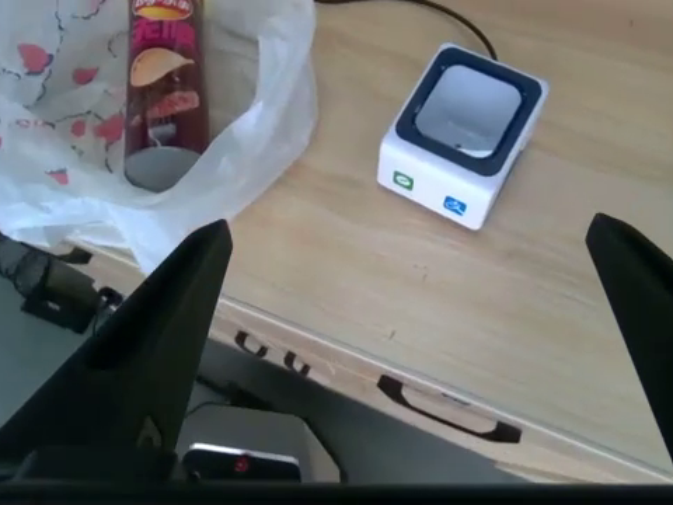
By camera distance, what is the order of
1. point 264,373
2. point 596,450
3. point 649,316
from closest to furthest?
point 649,316, point 596,450, point 264,373

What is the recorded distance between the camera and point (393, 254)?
1.183ft

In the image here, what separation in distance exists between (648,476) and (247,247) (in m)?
0.336

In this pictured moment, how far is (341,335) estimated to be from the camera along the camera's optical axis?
0.338 m

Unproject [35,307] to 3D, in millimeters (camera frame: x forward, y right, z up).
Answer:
(1305, -801, -149)

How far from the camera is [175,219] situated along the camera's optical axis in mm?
325

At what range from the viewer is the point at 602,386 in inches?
12.65

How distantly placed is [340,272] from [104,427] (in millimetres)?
288

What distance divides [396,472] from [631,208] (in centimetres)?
95.0

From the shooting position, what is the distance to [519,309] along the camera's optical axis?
13.49 inches

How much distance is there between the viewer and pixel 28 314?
4.334 feet

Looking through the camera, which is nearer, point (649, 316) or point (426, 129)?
point (649, 316)

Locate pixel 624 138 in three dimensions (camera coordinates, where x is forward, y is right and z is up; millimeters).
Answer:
(400, 267, 106)

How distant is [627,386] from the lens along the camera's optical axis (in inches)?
12.62

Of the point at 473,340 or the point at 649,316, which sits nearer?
the point at 649,316

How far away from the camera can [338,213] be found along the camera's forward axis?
14.73 inches

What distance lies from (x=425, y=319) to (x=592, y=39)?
1.139 ft

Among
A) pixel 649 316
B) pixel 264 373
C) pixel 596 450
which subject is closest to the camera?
pixel 649 316

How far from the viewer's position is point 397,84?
1.387 ft

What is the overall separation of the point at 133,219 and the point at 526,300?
28.8cm

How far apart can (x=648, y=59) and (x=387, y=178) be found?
1.041ft

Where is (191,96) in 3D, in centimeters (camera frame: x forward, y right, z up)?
(37.1, -11.2, 12.3)
